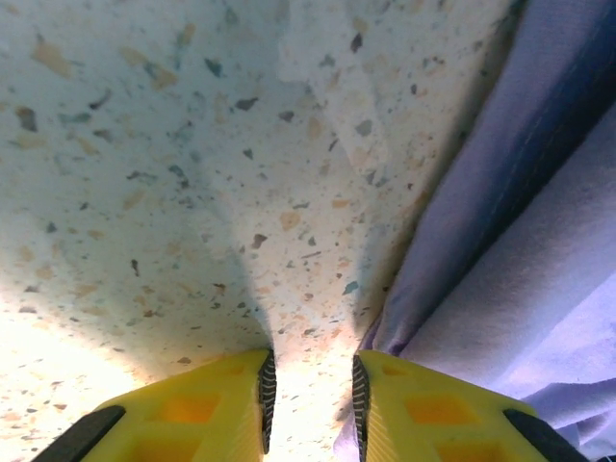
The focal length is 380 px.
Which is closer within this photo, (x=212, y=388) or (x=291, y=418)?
(x=212, y=388)

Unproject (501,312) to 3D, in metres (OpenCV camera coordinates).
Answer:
(0.043, 0.018, 0.082)

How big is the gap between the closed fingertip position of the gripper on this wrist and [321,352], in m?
0.006

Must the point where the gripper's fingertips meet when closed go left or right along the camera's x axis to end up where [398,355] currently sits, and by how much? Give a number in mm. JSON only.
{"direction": "right", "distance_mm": 24}

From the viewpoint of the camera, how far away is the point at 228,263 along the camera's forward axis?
0.221 ft

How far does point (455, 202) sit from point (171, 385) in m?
0.07

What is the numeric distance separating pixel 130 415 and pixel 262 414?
25 millimetres

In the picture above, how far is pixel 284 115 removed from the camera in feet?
0.17

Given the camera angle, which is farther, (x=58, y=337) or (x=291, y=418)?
(x=291, y=418)

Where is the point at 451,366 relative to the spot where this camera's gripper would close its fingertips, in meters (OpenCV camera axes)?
(0.035, 0.000, 0.000)

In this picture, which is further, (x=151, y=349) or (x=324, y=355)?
(x=324, y=355)

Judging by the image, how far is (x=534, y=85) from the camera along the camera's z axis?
61 millimetres

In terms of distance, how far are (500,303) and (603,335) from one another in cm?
11.0

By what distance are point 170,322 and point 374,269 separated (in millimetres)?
44

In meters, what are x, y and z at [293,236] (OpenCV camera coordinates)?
(-0.003, 0.001, 0.068)

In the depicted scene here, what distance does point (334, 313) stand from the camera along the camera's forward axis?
0.09m

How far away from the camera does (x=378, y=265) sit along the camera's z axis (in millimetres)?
82

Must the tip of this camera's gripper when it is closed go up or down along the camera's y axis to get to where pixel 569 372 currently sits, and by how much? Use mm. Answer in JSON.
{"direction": "down", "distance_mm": 28}

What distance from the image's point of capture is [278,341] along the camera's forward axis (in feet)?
0.29

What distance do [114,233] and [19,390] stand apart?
4.3 centimetres

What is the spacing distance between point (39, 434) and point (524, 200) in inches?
4.61

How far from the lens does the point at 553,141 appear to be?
0.234ft

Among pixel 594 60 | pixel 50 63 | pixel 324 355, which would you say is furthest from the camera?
pixel 324 355

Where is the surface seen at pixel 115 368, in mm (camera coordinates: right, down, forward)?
(-39, 28, 76)

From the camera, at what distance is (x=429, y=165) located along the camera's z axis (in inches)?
2.67

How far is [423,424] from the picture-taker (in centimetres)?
5.8

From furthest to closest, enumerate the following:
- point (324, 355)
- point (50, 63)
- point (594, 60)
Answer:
point (324, 355), point (594, 60), point (50, 63)
